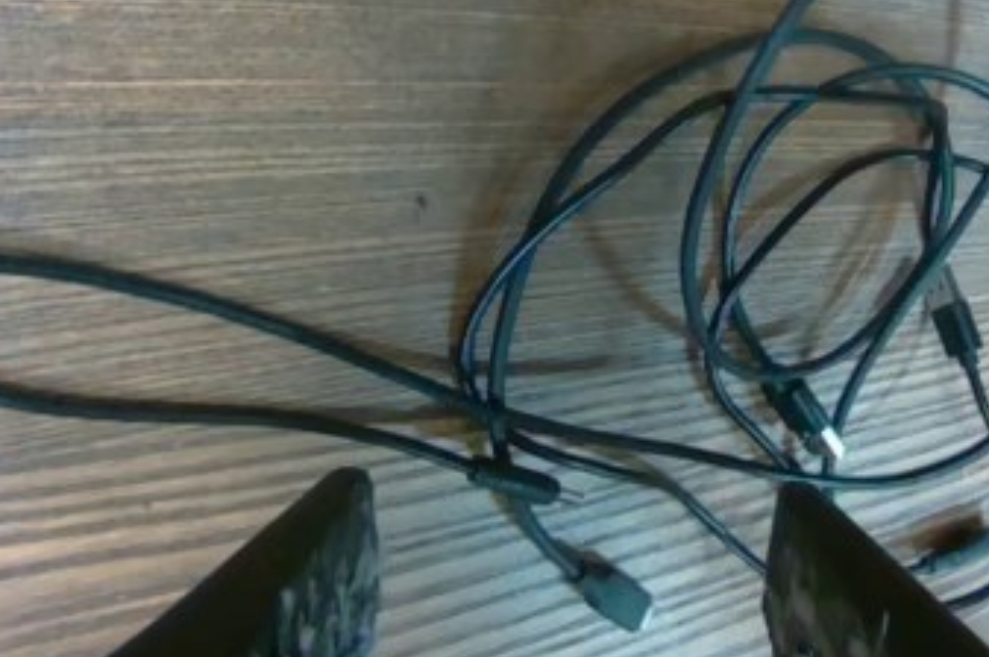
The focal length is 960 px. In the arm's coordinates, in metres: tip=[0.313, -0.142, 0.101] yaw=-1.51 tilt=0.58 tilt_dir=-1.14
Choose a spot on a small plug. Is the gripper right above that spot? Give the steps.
Small plug: at (600, 593)
Going straight down, the gripper lands at: (278, 225)
Offset right in the image ≈ 0.079 m
Offset up in the image ≈ -0.121 m
Image right, in the arm's axes = (cos(yaw), sin(yaw)) = (cos(-1.51), sin(-1.51)) = (0.061, -0.998)
Image up, in the arm's axes = (-sin(yaw), cos(yaw)) = (0.998, 0.061)
Move = offset right × image right + offset up × image up = 0.079 × (0.061, -0.998) + (-0.121) × (0.998, 0.061) = (-0.116, -0.086) m
Goal = tip + move = (0.313, -0.142) + (-0.116, -0.086) = (0.197, -0.228) m
Length of the move = √((-0.116)² + (-0.086)²) = 0.144 m
Lined up (within 0.02 m)? 0.144 ≥ 0.02, so no
